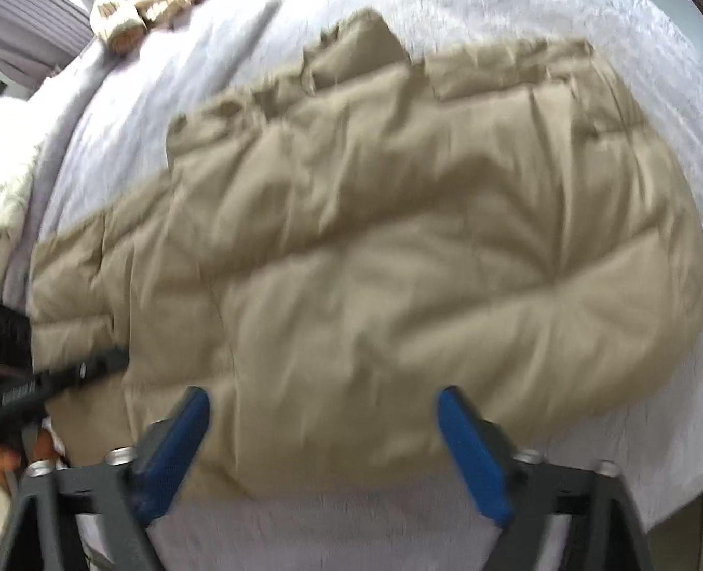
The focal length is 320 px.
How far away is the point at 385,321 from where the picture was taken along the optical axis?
0.486 ft

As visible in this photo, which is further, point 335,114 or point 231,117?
point 231,117

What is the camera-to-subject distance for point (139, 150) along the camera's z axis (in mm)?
348

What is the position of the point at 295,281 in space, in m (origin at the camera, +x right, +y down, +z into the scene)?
(-0.029, -0.002, 0.162)

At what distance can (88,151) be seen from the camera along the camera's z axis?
0.418 m

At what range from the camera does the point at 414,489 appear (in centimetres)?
18.3

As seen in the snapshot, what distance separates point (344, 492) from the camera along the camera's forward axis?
19.4 cm

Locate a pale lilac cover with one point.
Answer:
[591,3]

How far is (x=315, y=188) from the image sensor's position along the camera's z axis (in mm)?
163

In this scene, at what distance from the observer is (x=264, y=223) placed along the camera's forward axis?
0.166m

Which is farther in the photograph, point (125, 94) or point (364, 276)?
point (125, 94)

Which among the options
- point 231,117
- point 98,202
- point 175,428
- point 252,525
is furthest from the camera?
point 98,202

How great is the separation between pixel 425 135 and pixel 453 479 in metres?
0.211

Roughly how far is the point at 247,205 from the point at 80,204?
1.529ft

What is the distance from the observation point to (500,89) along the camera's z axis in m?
0.158

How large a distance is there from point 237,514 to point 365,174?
10.85 inches

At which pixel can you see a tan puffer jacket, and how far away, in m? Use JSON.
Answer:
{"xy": [383, 241], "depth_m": 0.161}

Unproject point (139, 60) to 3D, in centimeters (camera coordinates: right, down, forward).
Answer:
(-43.4, -49.8, 44.2)

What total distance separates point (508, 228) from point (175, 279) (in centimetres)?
19.2
